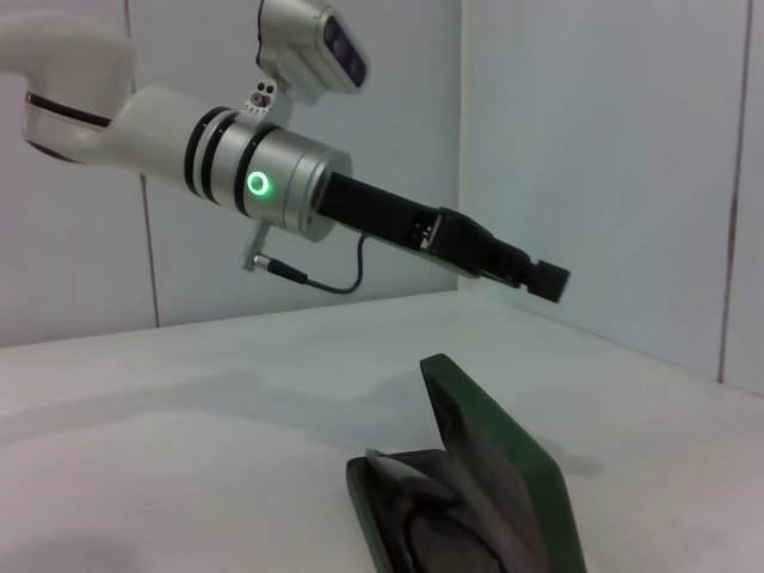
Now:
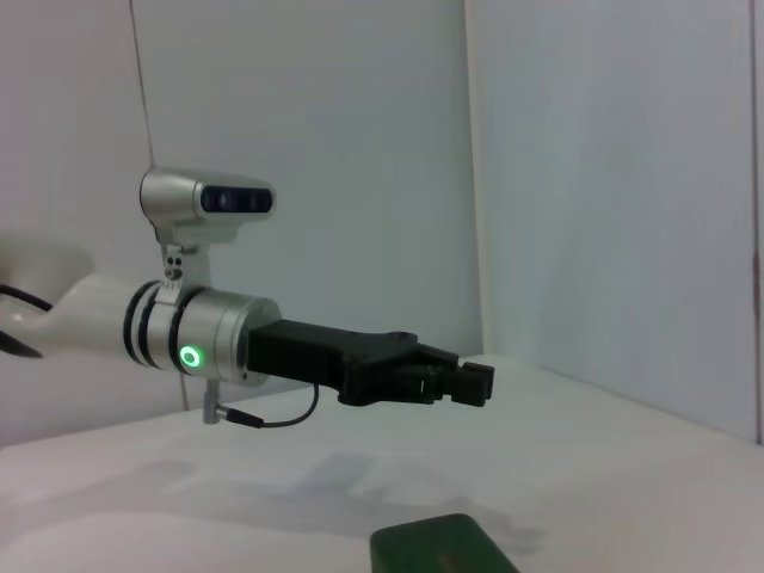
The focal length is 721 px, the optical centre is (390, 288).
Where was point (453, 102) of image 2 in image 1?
[442, 29]
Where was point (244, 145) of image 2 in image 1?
[226, 57]
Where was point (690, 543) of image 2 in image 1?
[650, 465]
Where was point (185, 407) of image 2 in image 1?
[157, 324]
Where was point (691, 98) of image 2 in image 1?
[685, 33]
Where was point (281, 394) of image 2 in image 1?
[254, 317]
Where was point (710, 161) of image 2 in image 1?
[698, 99]
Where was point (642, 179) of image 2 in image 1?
[629, 116]
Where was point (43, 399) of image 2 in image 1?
[11, 307]
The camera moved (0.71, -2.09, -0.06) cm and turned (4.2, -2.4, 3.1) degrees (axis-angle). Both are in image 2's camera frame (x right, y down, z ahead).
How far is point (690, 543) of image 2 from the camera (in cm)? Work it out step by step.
Match in image 1: (650, 465)
Lens distortion: small
Corrected for the turn = (650, 465) rotated by (-4.2, 2.4, -3.1) degrees = (702, 510)
Parallax in y = 510 − 543 = -33 px
Pixels from centre = 510 − 288 = 222 px
Depth = (focal length × move down − pixels from centre × move ahead) / parallax = (721 × (-2.09) − 222 × (-0.06)) / (-33) = (-1506.89 − (-13.32)) / (-33) = -1493.57 / (-33) = 45.3 cm
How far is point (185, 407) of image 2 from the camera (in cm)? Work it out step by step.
Match in image 1: (157, 324)
Lens distortion: small
Corrected for the turn = (157, 324) rotated by (-4.2, 2.4, -3.1) degrees = (192, 388)
Parallax in y = 388 − 407 = -19 px
Pixels from centre = 388 − 288 = 100 px
Depth = (focal length × move down − pixels from centre × move ahead) / parallax = (721 × (-2.09) − 100 × (-0.06)) / (-19) = (-1506.89 − (-6)) / (-19) = -1500.89 / (-19) = 79.0 cm
